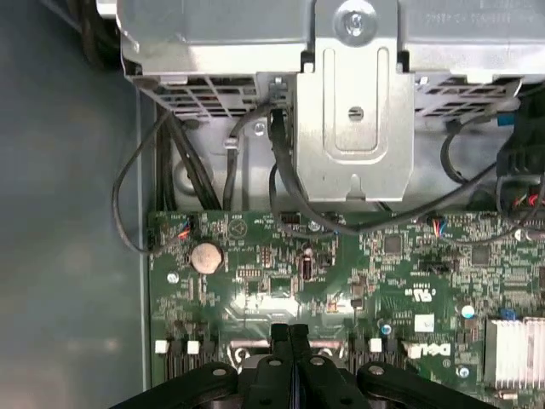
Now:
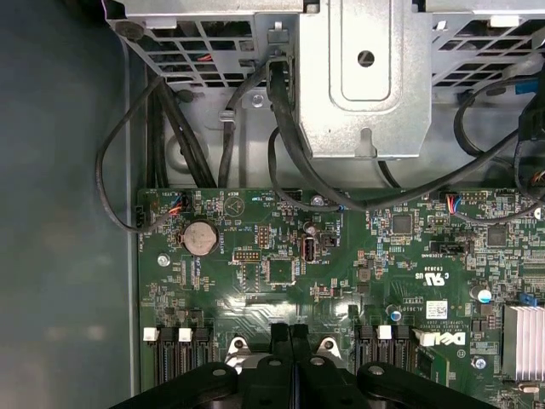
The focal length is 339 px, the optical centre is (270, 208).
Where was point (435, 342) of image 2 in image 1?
[422, 353]
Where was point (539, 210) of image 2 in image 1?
[519, 231]
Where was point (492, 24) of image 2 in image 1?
[468, 80]
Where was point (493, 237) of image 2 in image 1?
[477, 256]
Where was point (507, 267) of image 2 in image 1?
[489, 284]
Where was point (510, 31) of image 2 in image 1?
[485, 83]
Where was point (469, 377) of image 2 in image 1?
[454, 385]
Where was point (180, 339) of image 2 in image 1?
[189, 351]
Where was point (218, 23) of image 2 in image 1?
[224, 78]
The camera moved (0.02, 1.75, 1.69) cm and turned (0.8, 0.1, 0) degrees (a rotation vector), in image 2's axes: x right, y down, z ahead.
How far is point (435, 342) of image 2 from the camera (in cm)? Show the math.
Same point in image 1: (422, 353)
Lens distortion: small
With the camera's turn undone = (422, 353) rotated by (-0.8, -0.1, 0) degrees = (422, 359)
Parallax in y = 359 - 342 = 17 px
Pixels from centre = 359 - 208 = 151 px
Depth = (focal length * move down - pixels from centre * move ahead) / parallax = (339 * 1.75 - 151 * 1.69) / 17 = (593.25 - 255.19) / 17 = 338.06 / 17 = 19.9 cm
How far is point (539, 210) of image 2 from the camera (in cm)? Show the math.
Same point in image 1: (519, 231)
Lens distortion: small
With the camera's turn undone = (519, 231) rotated by (-0.8, -0.1, 0) degrees = (518, 236)
Parallax in y = 236 - 210 = 26 px
Pixels from centre = 236 - 208 = 28 px
Depth = (focal length * move down - pixels from centre * move ahead) / parallax = (339 * 1.75 - 28 * 1.69) / 26 = (593.25 - 47.32) / 26 = 545.93 / 26 = 21.0 cm
